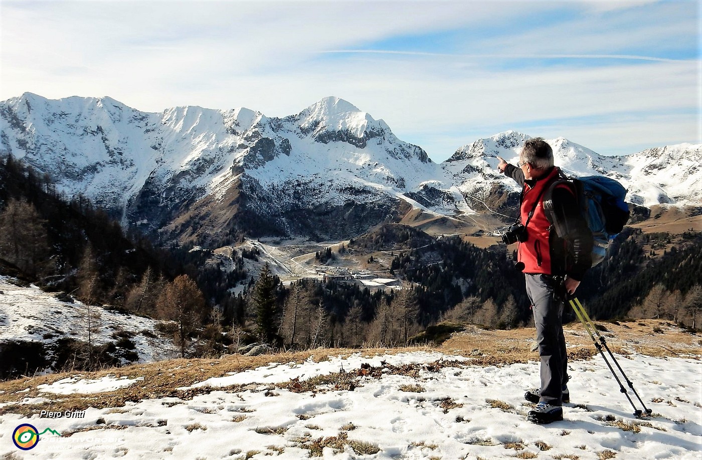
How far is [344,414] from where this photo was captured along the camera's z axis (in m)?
6.92

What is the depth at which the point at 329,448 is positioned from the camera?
559cm

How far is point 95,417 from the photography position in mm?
6727

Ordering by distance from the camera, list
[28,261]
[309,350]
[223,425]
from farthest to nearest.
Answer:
[28,261], [309,350], [223,425]

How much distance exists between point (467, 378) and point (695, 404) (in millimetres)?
4219

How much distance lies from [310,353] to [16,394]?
23.4 ft

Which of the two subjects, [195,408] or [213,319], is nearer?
[195,408]

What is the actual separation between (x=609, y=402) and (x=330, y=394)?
5305 millimetres

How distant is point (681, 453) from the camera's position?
17.6 feet

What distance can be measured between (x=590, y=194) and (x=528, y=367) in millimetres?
6267

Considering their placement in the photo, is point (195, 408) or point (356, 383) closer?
point (195, 408)

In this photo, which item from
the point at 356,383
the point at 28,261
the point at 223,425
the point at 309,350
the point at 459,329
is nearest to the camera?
the point at 223,425

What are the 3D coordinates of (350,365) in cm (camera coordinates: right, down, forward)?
(-2, 365, 1070)

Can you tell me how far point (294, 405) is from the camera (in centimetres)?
741

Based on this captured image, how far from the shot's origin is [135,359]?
30.8m

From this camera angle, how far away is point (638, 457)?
5.29 meters

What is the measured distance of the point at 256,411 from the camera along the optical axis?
23.6 feet

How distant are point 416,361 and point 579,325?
44204 mm

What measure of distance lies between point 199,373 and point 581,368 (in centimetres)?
998

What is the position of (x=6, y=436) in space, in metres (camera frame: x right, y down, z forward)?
(-5.14, 3.08, 5.92)

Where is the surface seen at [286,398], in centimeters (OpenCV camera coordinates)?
(-129, 337, 796)

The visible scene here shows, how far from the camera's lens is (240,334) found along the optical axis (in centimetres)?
4612
